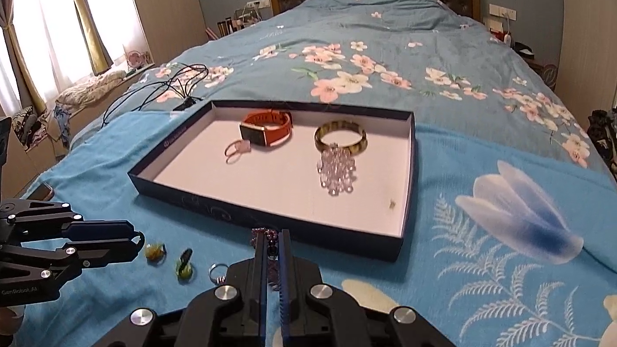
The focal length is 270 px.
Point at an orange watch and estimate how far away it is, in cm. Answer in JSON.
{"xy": [255, 131], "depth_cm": 32.6}
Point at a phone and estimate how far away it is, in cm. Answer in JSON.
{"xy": [43, 192], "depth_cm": 35.5}
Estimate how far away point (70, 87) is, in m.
1.790
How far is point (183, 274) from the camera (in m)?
0.207
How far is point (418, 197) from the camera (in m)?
0.226
